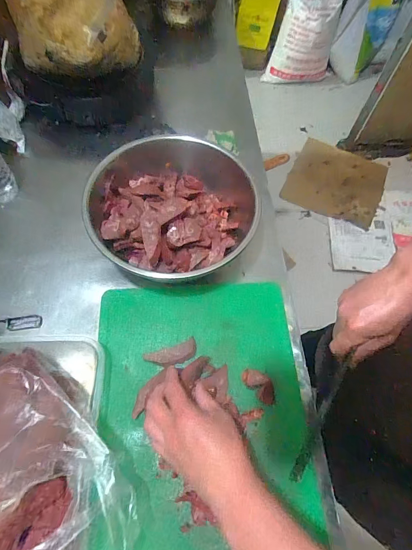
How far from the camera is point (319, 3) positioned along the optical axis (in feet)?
5.252

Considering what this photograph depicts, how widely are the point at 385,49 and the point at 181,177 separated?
7.538 feet

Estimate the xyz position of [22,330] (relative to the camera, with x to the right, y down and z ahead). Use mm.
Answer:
(-314, 95, 536)

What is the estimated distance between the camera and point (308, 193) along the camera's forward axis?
1717 mm

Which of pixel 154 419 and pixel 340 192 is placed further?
pixel 340 192

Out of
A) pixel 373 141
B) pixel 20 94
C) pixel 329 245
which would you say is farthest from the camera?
pixel 373 141

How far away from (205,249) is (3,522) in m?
0.467

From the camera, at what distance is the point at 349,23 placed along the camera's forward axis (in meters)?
1.785

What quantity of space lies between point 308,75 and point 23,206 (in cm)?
204.5

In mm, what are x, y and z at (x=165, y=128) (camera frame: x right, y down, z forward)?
(-104, -373, 784)

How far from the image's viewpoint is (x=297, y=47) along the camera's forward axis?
1.801 metres

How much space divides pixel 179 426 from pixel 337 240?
58.36 inches

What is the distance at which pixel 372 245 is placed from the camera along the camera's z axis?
5.233 ft

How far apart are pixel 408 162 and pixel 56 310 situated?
2.054 meters

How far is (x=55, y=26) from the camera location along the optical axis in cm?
57.0

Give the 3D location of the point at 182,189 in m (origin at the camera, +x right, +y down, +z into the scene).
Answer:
(-0.047, -0.172, 0.624)

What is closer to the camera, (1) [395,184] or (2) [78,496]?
(2) [78,496]

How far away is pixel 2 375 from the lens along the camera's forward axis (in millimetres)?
416

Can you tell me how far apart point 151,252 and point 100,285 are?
12.0 centimetres

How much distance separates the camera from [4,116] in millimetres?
669

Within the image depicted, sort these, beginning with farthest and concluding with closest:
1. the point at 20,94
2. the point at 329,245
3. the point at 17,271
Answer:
the point at 329,245 → the point at 20,94 → the point at 17,271

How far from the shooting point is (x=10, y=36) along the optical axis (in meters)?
0.628
